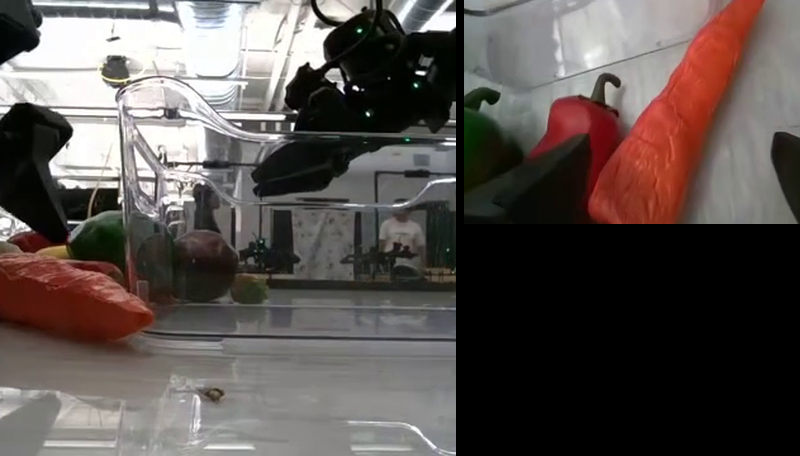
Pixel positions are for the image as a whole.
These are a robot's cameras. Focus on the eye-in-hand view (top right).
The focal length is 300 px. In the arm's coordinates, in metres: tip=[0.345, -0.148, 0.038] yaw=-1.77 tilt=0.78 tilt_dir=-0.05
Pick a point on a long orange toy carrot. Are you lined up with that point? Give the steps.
Long orange toy carrot: at (678, 134)
Going straight down, the gripper lands at: (683, 155)
Offset right in the picture ~ -0.002 m
Offset up in the picture ~ 0.009 m
Picture right, in the arm's axes = (cos(yaw), sin(yaw)) = (cos(-1.77), sin(-1.77)) = (-0.198, -0.980)
Picture up, in the arm's axes = (-sin(yaw), cos(yaw)) = (0.980, -0.198)
Move = offset right * picture right + offset up * picture up = -0.002 * (-0.198, -0.980) + 0.009 * (0.980, -0.198) = (0.009, 0.000) m
New position = tip + move = (0.345, -0.148) + (0.009, 0.000) = (0.354, -0.148) m
Distance to move = sqrt(0.009**2 + 0.000**2) = 0.009 m
Lined up (within 0.02 m)? 0.009 < 0.02, so yes
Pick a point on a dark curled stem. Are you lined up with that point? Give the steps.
Dark curled stem: at (599, 91)
Going straight down, the gripper lands at: (683, 155)
Offset right in the picture ~ -0.043 m
Offset up in the picture ~ 0.038 m
Picture right, in the arm's axes = (cos(yaw), sin(yaw)) = (cos(-1.77), sin(-1.77)) = (-0.198, -0.980)
Picture up, in the arm's axes = (-sin(yaw), cos(yaw)) = (0.980, -0.198)
Move = offset right * picture right + offset up * picture up = -0.043 * (-0.198, -0.980) + 0.038 * (0.980, -0.198) = (0.046, 0.035) m
New position = tip + move = (0.345, -0.148) + (0.046, 0.035) = (0.391, -0.113) m
Distance to move = sqrt(0.046**2 + 0.035**2) = 0.058 m
Lined up (within 0.02 m)? 0.058 >= 0.02, so no
